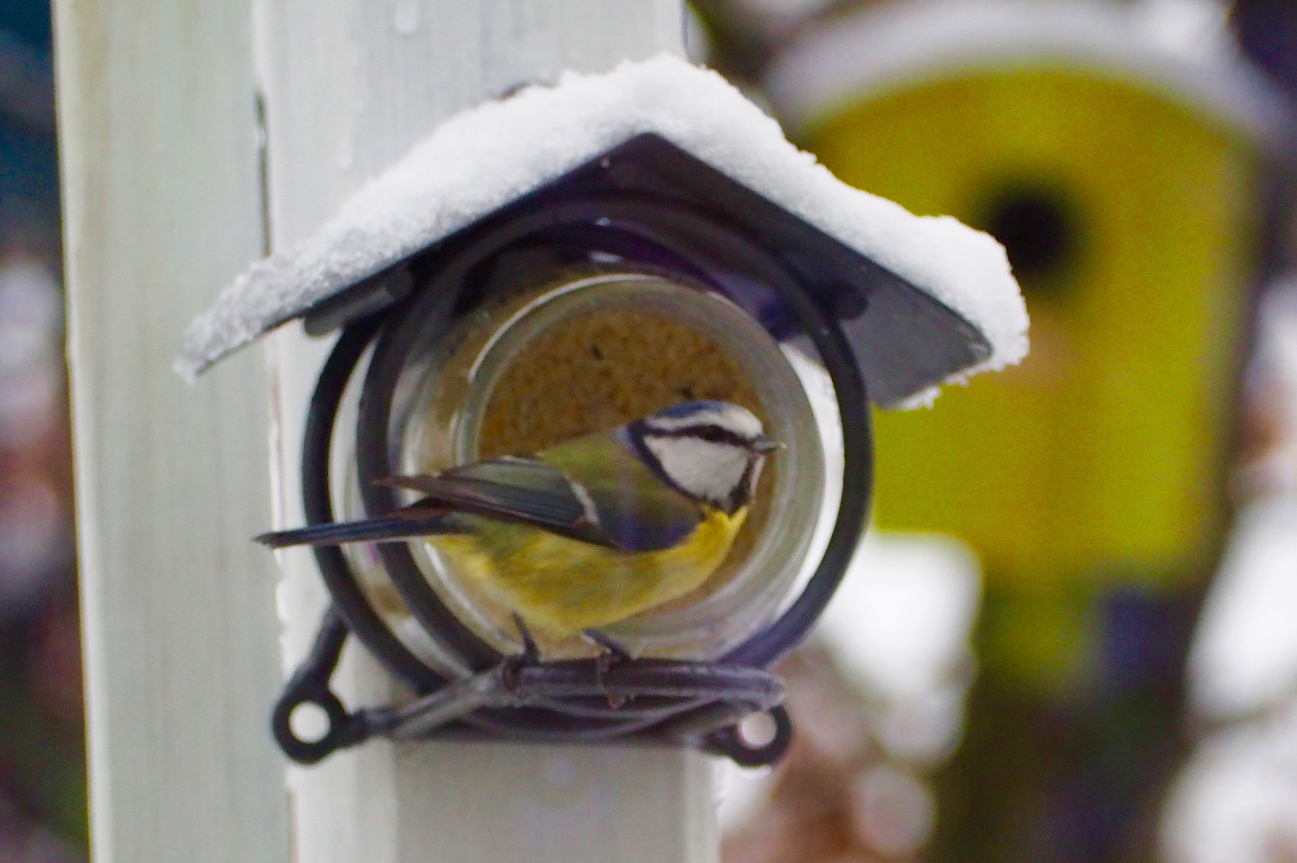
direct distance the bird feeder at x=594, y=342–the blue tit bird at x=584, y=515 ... 4.0 cm
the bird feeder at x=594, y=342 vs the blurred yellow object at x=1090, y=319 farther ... The blurred yellow object
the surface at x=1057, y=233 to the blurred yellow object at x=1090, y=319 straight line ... 4.2 cm
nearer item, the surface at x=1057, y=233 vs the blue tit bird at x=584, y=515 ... The blue tit bird at x=584, y=515
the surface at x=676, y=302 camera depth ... 53.8 cm
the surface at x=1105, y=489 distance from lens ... 97.6 cm
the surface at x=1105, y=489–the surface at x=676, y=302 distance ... 47.5 cm
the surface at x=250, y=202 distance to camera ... 57.6 cm
